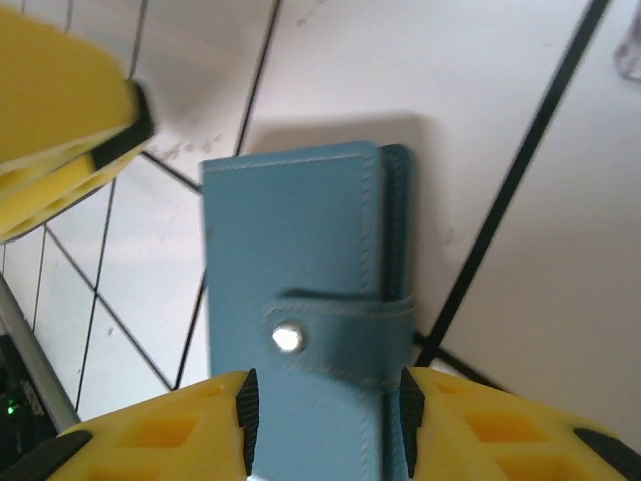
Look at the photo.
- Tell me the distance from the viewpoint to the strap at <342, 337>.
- The distance between the lens and the strap at <342, 337> is 107 millimeters.
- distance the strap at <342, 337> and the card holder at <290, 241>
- The distance separating the strap at <342, 337> and the card holder at <290, 241> is roughly 31 millimeters.
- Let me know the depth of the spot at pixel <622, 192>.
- The z-distance from the camera to the spot at pixel <622, 192> is 81 millimeters.
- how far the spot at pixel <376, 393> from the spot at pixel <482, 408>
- As the crow flies, the spot at pixel <376, 393> to the spot at pixel <482, 408> is 38 millimeters.
